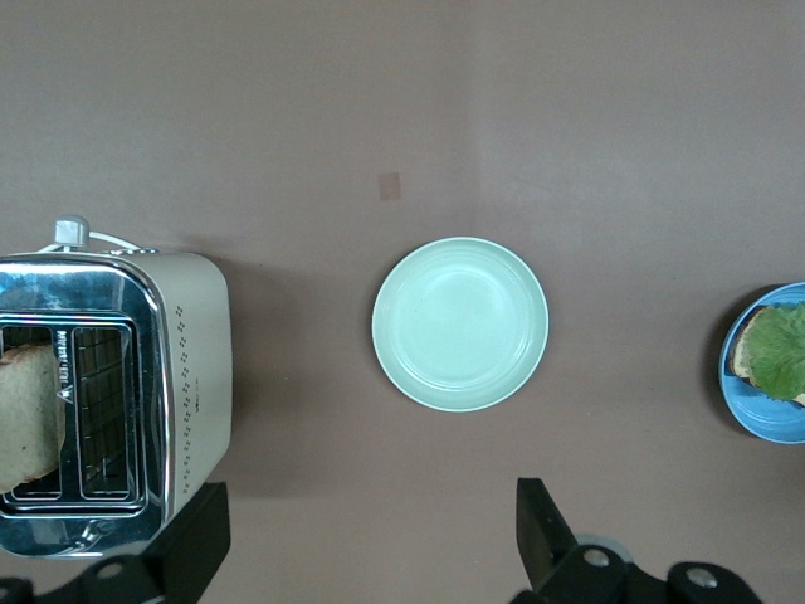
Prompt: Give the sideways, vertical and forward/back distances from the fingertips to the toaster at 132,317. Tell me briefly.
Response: It's 7.8 inches left, 1.4 inches up and 8.2 inches forward.

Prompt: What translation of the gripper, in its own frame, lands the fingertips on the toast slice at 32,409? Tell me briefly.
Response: Move 11.0 inches left, 1.4 inches down and 8.1 inches forward.

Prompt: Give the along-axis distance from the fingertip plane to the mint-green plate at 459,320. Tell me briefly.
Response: 15.8 inches more.

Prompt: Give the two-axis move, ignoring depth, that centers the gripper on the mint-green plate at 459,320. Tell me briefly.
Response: It needs 2.8 inches right and 0.5 inches up.

